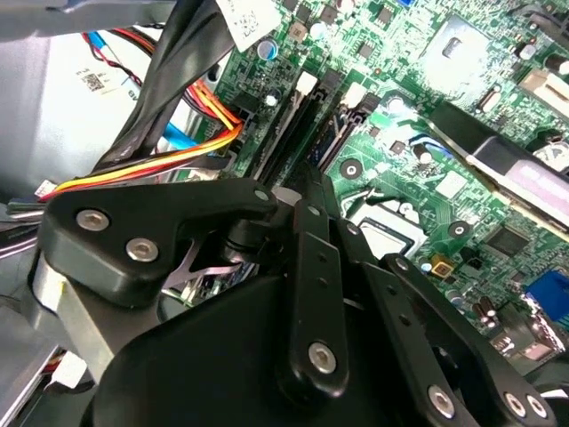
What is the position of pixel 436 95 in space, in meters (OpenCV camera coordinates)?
(0.072, -0.054, 0.165)

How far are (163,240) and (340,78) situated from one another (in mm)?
120

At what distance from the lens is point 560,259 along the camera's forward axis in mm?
209

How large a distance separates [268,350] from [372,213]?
0.138 metres

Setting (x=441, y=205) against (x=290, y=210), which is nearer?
(x=290, y=210)

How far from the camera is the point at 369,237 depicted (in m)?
0.202

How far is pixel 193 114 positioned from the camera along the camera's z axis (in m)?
0.179

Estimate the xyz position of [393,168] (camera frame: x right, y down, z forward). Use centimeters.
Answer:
(5.8, -2.2, 18.5)

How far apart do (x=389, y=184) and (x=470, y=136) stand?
0.252 ft

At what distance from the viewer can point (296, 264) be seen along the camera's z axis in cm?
8.9

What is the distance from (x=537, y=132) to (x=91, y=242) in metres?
0.197

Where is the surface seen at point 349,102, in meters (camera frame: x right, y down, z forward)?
(0.029, -0.047, 0.152)

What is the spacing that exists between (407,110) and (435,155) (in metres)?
0.029

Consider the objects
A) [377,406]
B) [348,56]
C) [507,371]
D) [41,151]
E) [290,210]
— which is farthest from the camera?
[41,151]

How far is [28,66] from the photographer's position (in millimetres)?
186

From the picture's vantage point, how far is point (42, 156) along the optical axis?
0.692 feet

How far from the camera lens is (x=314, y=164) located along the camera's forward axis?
17.0cm

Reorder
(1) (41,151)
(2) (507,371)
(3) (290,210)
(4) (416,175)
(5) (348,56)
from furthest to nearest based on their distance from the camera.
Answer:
(1) (41,151) > (4) (416,175) > (5) (348,56) > (3) (290,210) > (2) (507,371)

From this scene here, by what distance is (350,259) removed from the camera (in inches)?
4.44

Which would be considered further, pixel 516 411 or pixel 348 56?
pixel 348 56

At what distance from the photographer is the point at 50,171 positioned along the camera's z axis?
216 mm

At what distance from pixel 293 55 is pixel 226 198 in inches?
3.43

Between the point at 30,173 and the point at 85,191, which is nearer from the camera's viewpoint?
the point at 85,191
